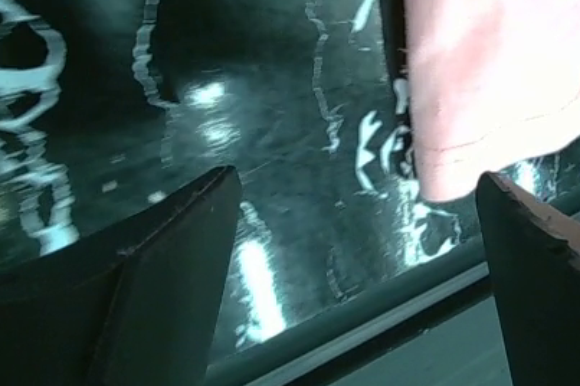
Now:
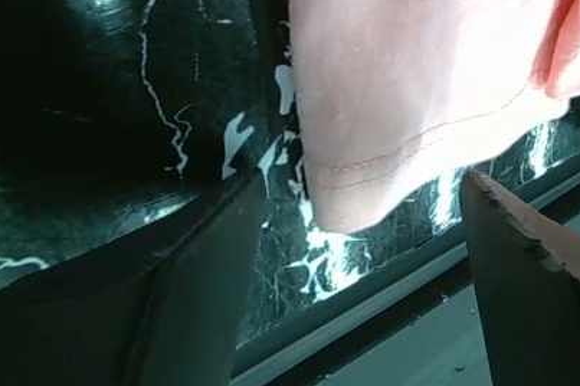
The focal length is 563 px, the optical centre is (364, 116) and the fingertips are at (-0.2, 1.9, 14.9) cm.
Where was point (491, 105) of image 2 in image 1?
[550, 108]
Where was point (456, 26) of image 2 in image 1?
[521, 49]
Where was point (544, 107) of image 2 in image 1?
out of view
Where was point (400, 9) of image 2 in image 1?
[481, 38]
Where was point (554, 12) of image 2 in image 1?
out of view
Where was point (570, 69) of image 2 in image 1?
out of view
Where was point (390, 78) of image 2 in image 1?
[475, 85]
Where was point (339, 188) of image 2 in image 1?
[440, 166]
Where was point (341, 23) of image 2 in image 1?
[442, 49]
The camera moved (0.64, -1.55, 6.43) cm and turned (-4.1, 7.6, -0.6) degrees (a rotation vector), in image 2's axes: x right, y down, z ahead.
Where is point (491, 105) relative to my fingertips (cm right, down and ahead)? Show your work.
In image 1: (550, 108)
Lens distortion: small
With the camera's turn undone = (550, 108) rotated by (4.1, -7.6, 0.6) degrees = (471, 70)
Disparity in y = 70 − 105 = -35 px
Pixels from centre = 70 − 116 = -46 px
Depth = (focal length × move down − pixels from centre × move ahead) ÷ disparity = (563 × (-1.55) − (-46) × 6.43) ÷ (-35) = (-872.65 − (-295.78)) ÷ (-35) = -576.87 ÷ (-35) = 16.5 cm
Right of the camera = (x − centre x) × depth ÷ focal length = (491 − 364) × 16.5 ÷ 563 = 3.7 cm
Down from the camera = (y − centre y) × depth ÷ focal length = (105 − 116) × 16.5 ÷ 563 = -0.3 cm
Offset = (right, down, depth) − fingertips = (3.7, -0.3, 16.5) − (-0.2, 1.9, 14.9) = (3.9, -2.2, 1.6) cm
Would closing now pinch that exact spot? no
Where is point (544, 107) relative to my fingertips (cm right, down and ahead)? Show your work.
In image 1: out of view, so can't triangulate
Depth by eye ≈ 19.6 cm
Right of the camera = (x − centre x) × depth ÷ focal length = (544 − 364) × 19.6 ÷ 563 = 6.3 cm
Down from the camera = (y − centre y) × depth ÷ focal length = (107 − 116) × 19.6 ÷ 563 = -0.3 cm
Offset = (right, down, depth) − fingertips = (6.3, -0.3, 19.6) − (-0.2, 1.9, 14.9) = (6.5, -2.2, 4.7) cm
Would closing now pinch that exact spot? no
